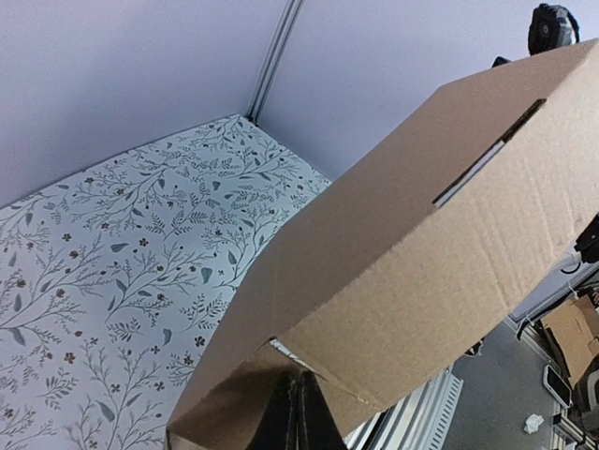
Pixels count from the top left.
the spot at pixel (89,262) vs the spot at pixel (511,384), which is further away
Answer: I think the spot at pixel (511,384).
When you look at this picture and think about how far things are from the camera, which would you say is nearer, the spot at pixel (73,283) or the spot at pixel (65,421)?
Answer: That's the spot at pixel (65,421).
What's the depth of the spot at pixel (168,21) in this frame?
Answer: Maybe 0.494 metres.
Which of the spot at pixel (62,244) or the spot at pixel (305,22) is the shorter distance from the camera?
Answer: The spot at pixel (62,244) is nearer.
